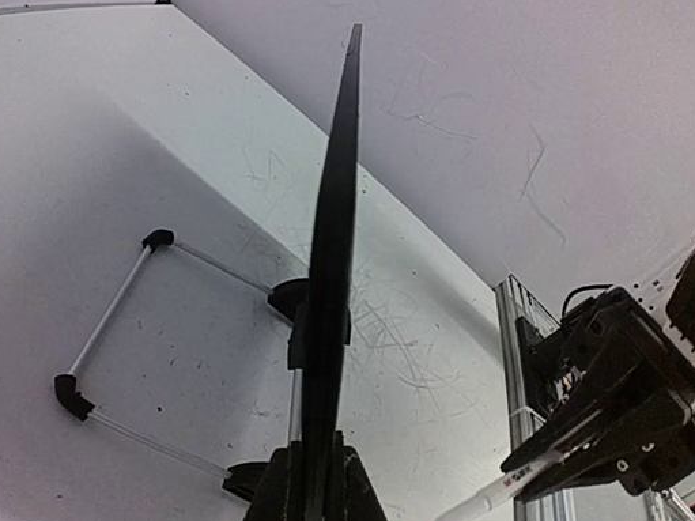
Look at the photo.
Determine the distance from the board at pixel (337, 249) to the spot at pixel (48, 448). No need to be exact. 204 mm
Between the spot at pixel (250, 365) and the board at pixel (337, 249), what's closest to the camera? the board at pixel (337, 249)
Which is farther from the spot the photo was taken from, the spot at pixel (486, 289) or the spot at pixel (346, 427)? the spot at pixel (486, 289)
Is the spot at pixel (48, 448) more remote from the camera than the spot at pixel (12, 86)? no
